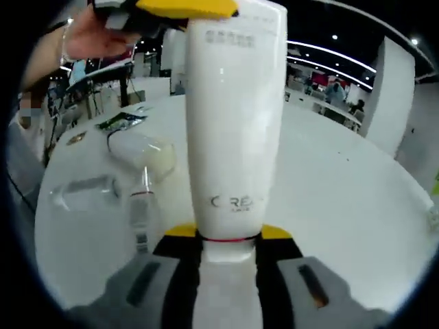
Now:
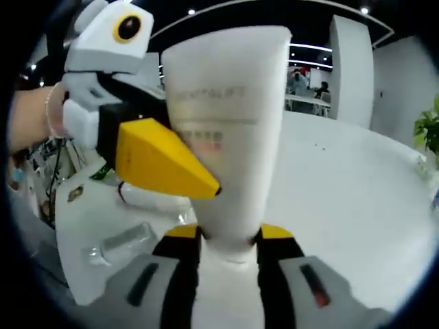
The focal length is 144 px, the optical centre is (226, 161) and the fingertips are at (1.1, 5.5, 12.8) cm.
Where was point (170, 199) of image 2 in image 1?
[145, 155]
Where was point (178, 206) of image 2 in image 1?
[150, 165]
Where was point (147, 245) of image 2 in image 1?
[105, 199]
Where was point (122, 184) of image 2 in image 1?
[113, 133]
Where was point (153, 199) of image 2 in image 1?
[131, 152]
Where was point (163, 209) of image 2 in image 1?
[138, 164]
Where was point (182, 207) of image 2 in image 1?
[157, 168]
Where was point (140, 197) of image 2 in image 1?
[122, 147]
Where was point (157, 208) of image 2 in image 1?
[133, 162]
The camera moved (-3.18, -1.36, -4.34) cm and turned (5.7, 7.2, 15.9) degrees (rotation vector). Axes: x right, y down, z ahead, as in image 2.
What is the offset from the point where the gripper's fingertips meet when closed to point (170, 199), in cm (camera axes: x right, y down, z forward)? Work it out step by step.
Match in image 1: (145, 155)
Lens distortion: too large to triangulate
Depth by eye ≈ 18.0 cm
Right of the camera ≈ -7.7 cm
Down from the camera ≈ 5.3 cm
Offset = (right, down, depth) - fingertips = (-7.7, 5.3, 18.0) - (1.1, 5.5, 12.8) = (-8.8, -0.2, 5.2) cm
Between the fingers? no
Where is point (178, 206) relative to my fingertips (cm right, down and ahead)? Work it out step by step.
Match in image 1: (150, 165)
Lens distortion: small
Corrected for the turn = (150, 165) rotated by (-5.7, -7.2, -15.9) degrees = (130, 206)
Shift in x = 130 - 178 = -48 px
Pixels from centre = 130 - 226 = -96 px
Depth = (focal length × move right - pixels from centre × move ahead) / shift = (144 × (-3.18) - (-96) × (-4.34)) / (-48) = (-457.92 - 416.64) / (-48) = -874.56 / (-48) = 18.2 cm
Right of the camera ≈ -6.7 cm
Down from the camera ≈ 6.3 cm
Offset = (right, down, depth) - fingertips = (-6.7, 6.3, 18.2) - (1.1, 5.5, 12.8) = (-7.8, 0.8, 5.4) cm
Between the fingers? no
